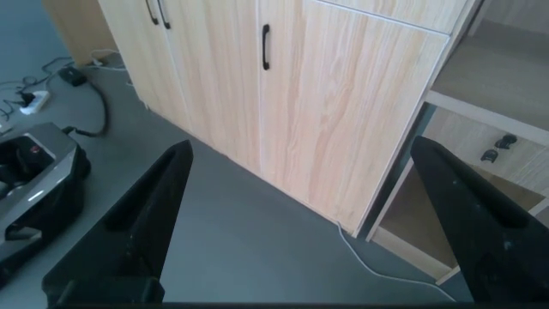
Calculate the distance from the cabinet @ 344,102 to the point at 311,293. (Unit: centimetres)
65.3 centimetres
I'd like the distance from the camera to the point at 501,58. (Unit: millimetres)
664 millimetres
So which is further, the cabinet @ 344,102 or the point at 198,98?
the point at 198,98
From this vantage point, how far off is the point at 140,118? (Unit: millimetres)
1425 millimetres
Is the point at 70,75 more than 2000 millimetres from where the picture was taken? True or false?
false
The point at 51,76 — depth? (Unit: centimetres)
163.0 centimetres
